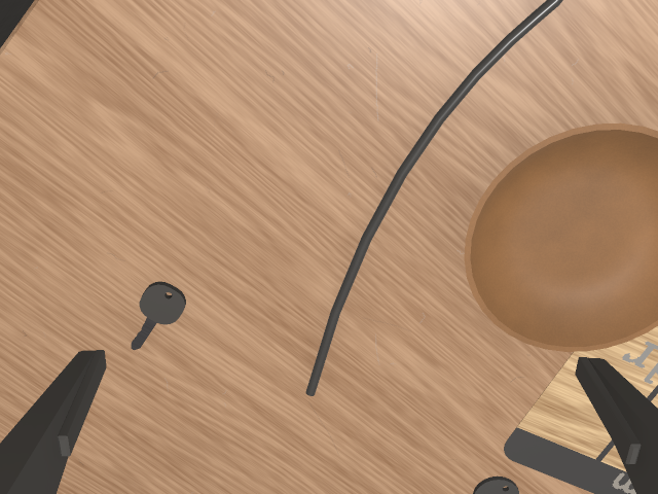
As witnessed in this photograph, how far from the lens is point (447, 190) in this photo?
0.372m

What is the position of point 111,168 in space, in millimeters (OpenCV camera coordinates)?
(-109, -40, 364)

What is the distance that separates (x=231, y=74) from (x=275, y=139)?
0.123 feet

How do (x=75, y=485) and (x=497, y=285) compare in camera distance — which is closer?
(x=497, y=285)

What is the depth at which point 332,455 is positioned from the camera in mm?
445

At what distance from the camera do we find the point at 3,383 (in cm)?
41.9

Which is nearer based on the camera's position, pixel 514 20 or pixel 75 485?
pixel 514 20

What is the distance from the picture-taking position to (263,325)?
1.328ft

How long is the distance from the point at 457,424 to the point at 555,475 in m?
0.074

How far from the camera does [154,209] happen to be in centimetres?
37.4

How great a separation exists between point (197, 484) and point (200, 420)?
0.050 meters

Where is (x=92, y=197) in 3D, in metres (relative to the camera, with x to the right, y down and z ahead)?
(-0.121, -0.026, 0.371)

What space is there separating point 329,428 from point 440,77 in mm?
214

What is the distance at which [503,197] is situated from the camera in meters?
0.362

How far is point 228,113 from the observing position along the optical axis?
353 millimetres

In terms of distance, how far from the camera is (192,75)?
34.5cm

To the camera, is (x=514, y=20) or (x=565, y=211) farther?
(x=565, y=211)

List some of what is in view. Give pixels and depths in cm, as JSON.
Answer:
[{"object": "key", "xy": [158, 309], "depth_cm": 39.5}, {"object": "bowl", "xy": [592, 237], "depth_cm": 38.0}]
